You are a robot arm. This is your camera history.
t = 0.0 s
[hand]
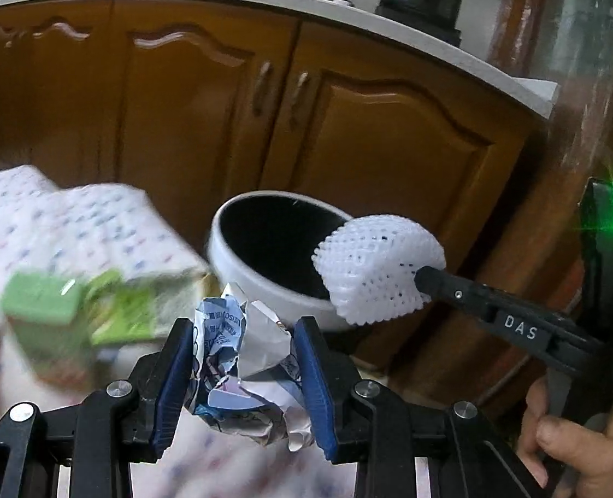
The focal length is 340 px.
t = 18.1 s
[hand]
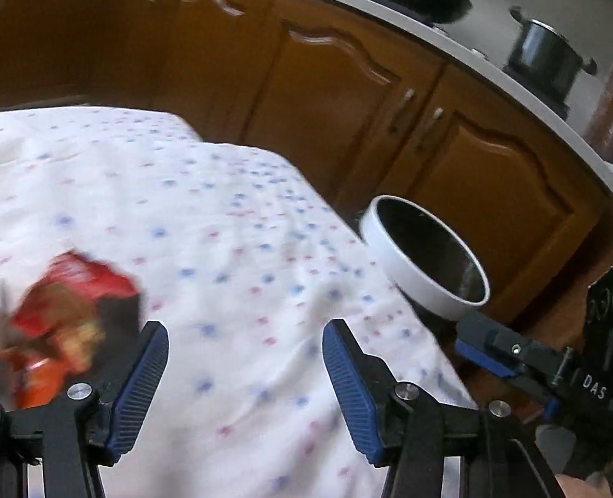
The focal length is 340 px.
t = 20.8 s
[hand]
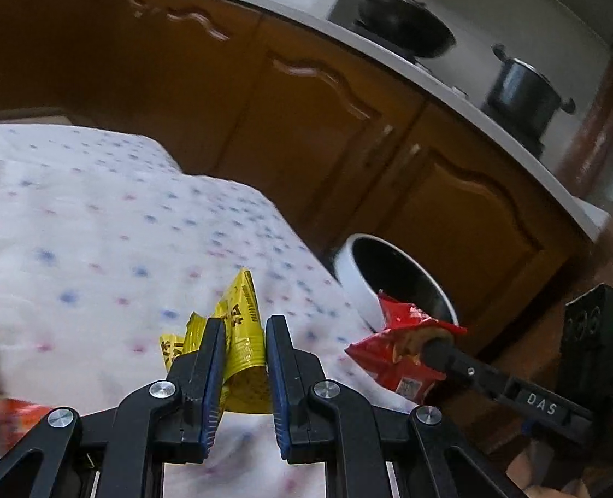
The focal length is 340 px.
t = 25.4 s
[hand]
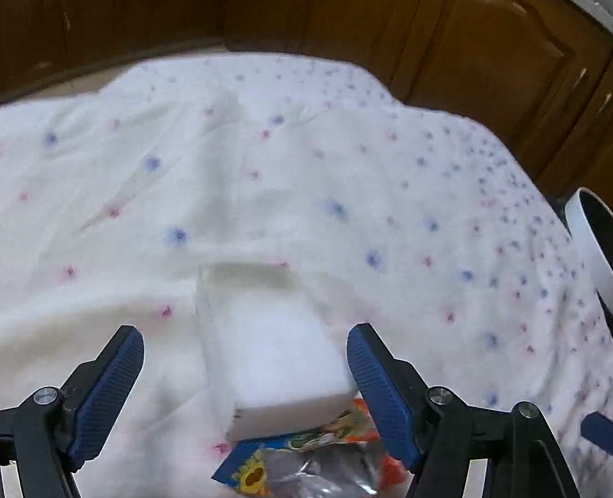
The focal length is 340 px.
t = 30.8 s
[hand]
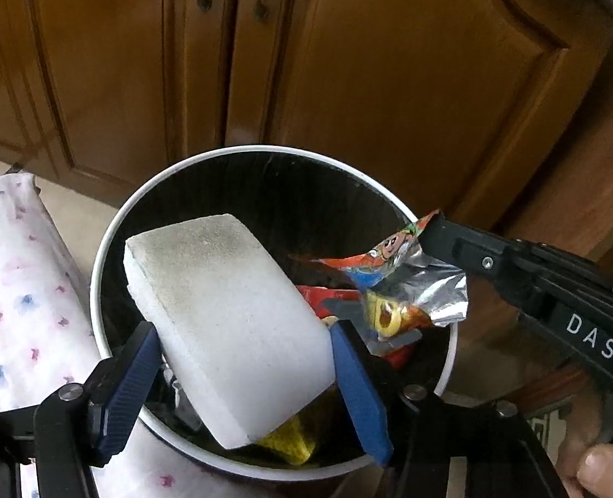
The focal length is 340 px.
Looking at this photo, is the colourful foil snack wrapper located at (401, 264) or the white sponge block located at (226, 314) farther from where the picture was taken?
The colourful foil snack wrapper
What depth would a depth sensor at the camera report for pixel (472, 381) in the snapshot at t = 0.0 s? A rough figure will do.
About 597 mm
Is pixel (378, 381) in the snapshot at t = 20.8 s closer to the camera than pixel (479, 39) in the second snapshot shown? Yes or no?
Yes
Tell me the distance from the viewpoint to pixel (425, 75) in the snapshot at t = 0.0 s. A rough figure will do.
About 497 mm
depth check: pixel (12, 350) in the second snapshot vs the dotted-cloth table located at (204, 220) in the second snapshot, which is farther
The dotted-cloth table located at (204, 220) in the second snapshot
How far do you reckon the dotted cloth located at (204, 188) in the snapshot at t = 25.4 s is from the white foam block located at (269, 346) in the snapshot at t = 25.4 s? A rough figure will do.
About 131 mm
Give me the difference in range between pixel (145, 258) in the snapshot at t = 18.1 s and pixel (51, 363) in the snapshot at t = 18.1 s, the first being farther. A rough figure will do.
About 110 mm
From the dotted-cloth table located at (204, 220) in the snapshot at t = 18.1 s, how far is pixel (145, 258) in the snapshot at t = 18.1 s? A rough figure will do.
About 75 mm
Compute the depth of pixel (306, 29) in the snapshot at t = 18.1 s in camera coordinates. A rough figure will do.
About 680 mm
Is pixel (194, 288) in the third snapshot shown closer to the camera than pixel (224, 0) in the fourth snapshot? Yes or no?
Yes
